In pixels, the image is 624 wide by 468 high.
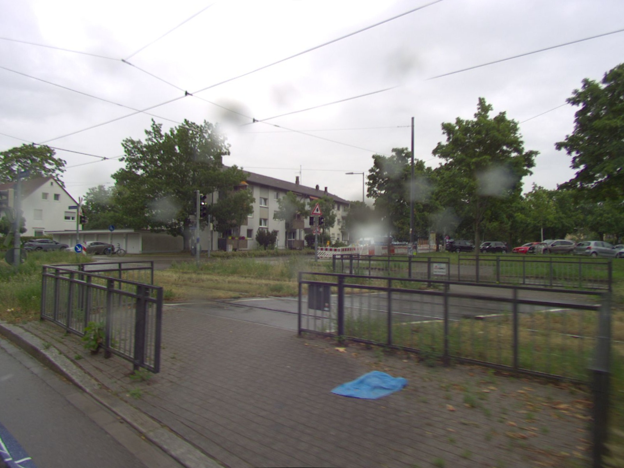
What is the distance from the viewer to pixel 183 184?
38034 millimetres

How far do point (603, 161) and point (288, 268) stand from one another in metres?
15.5

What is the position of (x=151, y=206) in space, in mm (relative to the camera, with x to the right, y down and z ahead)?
(-14630, -2464, 35075)

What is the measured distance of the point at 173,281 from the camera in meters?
13.1

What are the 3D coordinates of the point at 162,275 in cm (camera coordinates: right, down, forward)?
(-618, 168, 1584)

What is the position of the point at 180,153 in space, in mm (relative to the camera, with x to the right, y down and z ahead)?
(-13674, -8122, 40069)

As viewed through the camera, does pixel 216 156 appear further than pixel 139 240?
No

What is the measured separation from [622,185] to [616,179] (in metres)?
1.74

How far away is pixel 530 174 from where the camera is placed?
23810 millimetres

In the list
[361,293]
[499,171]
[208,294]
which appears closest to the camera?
[208,294]

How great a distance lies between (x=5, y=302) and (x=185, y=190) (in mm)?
28915

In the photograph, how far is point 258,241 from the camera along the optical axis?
49023 mm

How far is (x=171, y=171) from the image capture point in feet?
131

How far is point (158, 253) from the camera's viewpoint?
42.5 metres

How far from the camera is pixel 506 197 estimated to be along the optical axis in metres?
24.9

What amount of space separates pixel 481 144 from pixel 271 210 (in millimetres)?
35274

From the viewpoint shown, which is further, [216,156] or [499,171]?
[216,156]

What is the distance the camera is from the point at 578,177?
1957 cm

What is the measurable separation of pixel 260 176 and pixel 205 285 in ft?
165

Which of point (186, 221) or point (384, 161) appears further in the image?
point (186, 221)

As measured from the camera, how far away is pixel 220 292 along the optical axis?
10427mm

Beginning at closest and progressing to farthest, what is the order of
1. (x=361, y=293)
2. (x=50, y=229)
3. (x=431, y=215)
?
(x=361, y=293) < (x=431, y=215) < (x=50, y=229)

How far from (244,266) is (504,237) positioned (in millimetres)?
67810
